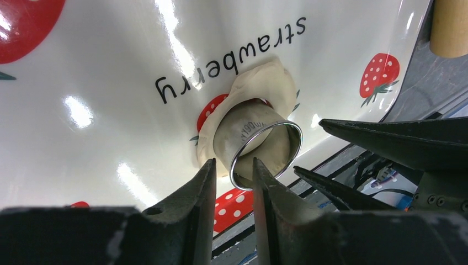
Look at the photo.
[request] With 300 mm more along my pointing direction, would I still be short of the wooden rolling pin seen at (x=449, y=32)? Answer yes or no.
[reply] No.
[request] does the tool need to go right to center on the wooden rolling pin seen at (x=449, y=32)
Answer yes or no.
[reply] Yes.
